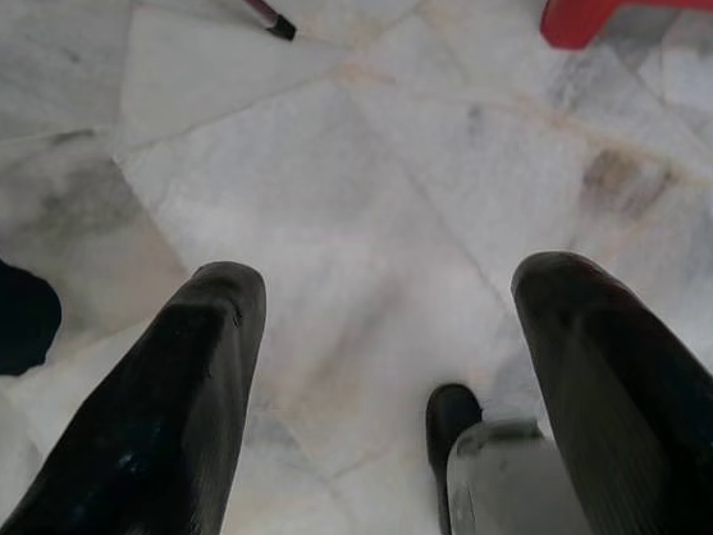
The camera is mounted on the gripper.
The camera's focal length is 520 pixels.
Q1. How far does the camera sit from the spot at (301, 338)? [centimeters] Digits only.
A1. 68.1

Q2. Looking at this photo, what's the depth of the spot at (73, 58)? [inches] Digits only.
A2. 29.8

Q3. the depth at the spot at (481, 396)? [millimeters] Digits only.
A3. 659

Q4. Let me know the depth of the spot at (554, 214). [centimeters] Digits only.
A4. 66.6

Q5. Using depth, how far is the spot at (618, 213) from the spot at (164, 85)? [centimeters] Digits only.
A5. 63.6

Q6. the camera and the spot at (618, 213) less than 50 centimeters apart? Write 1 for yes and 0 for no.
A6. 0

